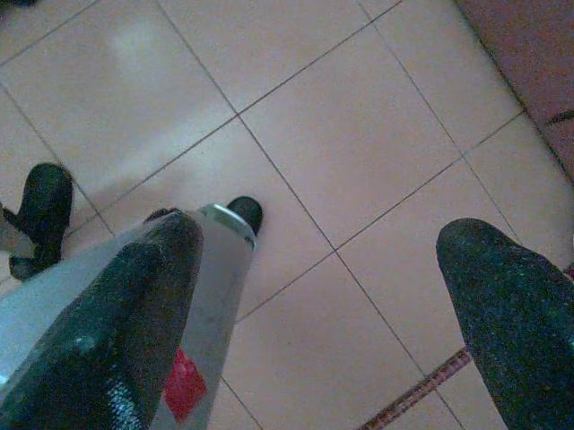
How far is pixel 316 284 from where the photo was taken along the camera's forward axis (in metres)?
0.645

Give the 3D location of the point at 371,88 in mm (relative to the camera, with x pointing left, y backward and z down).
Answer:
(-150, -635, -212)

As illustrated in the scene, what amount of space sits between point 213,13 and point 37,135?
36.2 centimetres

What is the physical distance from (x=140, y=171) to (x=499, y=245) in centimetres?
62.6

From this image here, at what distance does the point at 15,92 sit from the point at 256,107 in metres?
0.400

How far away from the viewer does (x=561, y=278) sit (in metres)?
0.067

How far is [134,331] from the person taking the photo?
0.063 meters

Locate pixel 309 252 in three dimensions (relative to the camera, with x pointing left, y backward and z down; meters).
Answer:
(-0.042, -0.645, 0.077)

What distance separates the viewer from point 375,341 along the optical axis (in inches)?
25.78

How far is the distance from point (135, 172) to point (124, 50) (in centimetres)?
20.4

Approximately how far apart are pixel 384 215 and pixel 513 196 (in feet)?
0.800

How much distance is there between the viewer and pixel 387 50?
634 mm

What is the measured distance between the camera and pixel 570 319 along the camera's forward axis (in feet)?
0.193

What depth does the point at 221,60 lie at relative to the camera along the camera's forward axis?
0.615 m

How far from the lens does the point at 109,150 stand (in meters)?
0.619

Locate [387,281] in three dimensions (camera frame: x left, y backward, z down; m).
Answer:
(-0.181, -0.652, 0.131)

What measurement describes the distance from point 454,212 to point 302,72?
0.369m

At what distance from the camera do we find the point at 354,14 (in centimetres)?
62.7
